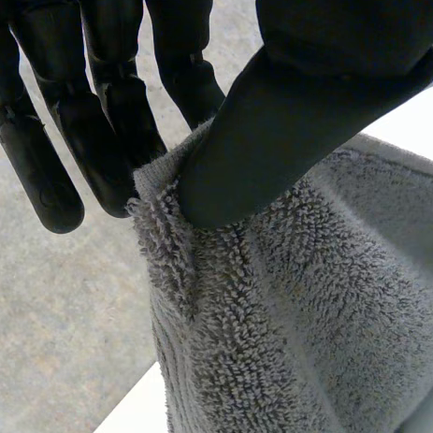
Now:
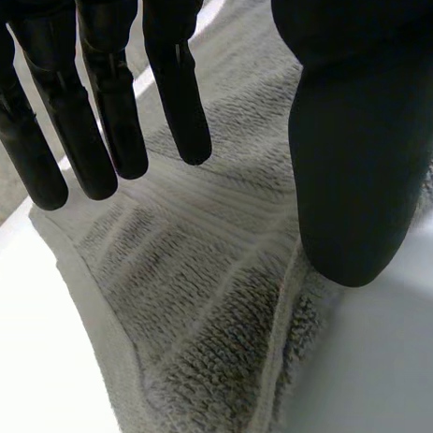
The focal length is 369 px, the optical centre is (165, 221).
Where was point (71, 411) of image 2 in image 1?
out of view
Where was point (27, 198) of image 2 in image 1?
[115, 411]
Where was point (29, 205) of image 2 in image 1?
[117, 422]
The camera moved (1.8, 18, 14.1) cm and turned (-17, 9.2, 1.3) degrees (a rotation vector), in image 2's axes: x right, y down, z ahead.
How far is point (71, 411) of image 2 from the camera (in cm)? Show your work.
In image 1: out of view, so can't triangulate
Estimated depth ≈ 20.4 cm
